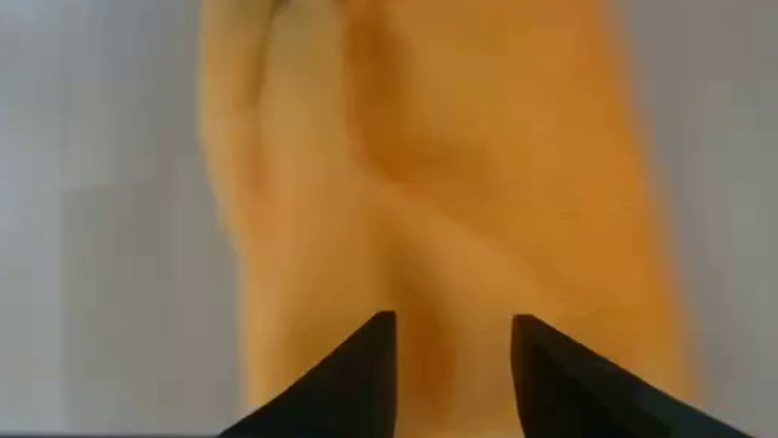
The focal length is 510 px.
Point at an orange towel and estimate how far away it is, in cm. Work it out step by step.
Location: (426, 159)
Opposite edges: (233, 237), (643, 171)
Apparent size = √((643 - 233)² + (237 - 171)²) = 415 px
Actual size ≈ 12.6 cm
Depth = focal length · actual size / apparent size = 510 · 12.6 / 415 = 15.5 cm
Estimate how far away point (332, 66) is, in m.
0.167
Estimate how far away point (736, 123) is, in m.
0.146
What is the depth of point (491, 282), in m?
0.144
